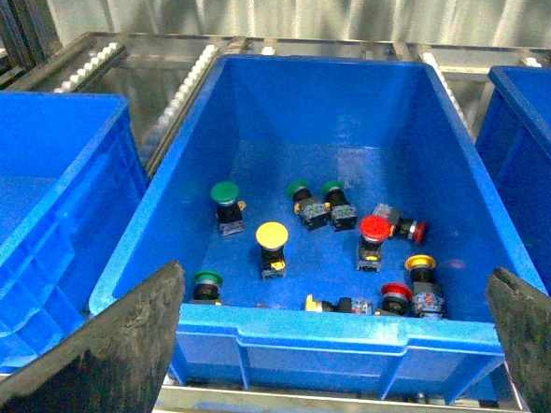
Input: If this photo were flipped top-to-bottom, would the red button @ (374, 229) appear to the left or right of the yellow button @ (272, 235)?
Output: right
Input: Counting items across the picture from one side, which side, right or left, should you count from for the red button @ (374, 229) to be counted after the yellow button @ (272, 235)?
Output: left
